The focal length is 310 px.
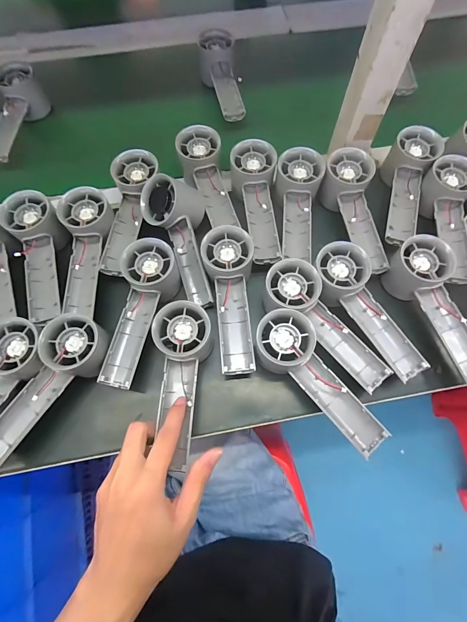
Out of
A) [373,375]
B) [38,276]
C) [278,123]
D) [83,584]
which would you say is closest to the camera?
[83,584]

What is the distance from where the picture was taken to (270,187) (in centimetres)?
39.3

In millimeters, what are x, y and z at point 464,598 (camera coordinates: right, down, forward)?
(633, 789, 852)

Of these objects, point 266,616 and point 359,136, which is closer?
point 266,616

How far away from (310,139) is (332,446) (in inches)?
38.28

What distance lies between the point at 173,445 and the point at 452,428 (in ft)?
3.373

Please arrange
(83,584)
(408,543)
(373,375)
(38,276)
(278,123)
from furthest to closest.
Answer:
(408,543), (278,123), (38,276), (373,375), (83,584)

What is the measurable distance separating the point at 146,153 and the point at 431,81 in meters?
0.745

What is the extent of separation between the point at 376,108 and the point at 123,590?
521 millimetres

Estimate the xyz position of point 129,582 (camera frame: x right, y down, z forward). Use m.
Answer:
(-0.077, 0.201, 0.230)

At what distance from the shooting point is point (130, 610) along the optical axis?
23.6 cm

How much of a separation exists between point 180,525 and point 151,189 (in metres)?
0.340

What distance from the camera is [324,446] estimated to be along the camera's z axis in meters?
1.076

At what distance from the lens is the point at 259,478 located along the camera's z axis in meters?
0.429

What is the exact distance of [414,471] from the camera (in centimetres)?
98.5

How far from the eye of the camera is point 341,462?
106.0 cm

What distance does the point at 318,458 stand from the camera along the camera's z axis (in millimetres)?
1068

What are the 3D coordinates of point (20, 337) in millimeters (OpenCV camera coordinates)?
(-213, 27, 311)

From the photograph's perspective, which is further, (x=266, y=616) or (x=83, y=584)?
(x=266, y=616)

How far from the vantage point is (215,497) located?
41.4cm

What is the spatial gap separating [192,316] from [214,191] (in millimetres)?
183

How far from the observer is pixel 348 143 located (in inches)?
15.58

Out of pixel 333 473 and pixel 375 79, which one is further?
pixel 333 473
